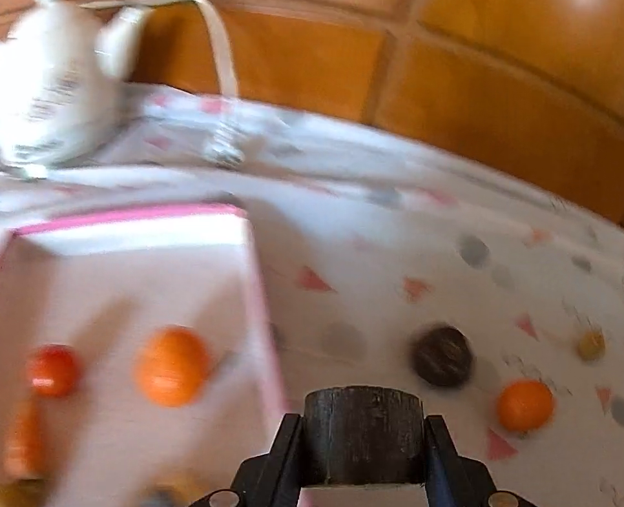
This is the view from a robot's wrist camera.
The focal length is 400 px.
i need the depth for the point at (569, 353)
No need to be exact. Maybe 0.28m.
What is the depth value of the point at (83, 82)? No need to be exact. 0.31m, roughly.
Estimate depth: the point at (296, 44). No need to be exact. Estimated at 0.39m.
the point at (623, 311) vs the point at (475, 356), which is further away The point at (623, 311) lies farther out.
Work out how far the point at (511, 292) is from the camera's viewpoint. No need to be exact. 0.32m or so.
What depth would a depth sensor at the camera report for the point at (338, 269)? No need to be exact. It's about 0.29m away.
